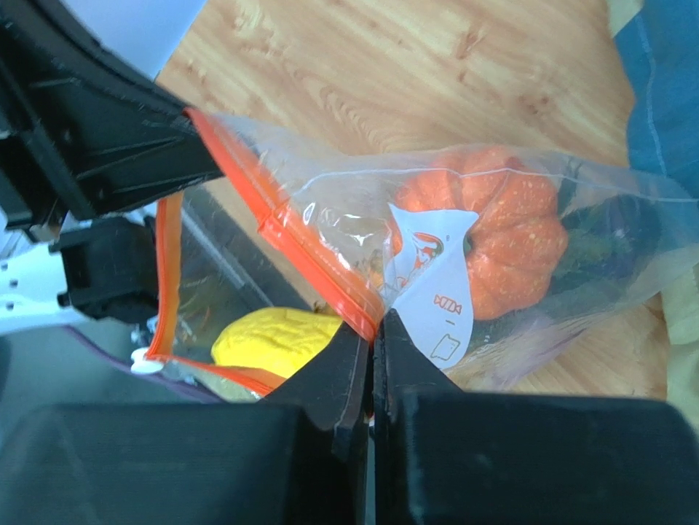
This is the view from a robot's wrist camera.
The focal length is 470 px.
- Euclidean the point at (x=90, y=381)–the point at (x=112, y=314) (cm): 24
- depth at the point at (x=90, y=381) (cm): 60
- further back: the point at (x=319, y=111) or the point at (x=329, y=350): point at (x=319, y=111)
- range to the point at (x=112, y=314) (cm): 41
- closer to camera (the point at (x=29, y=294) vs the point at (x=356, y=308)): point at (x=356, y=308)
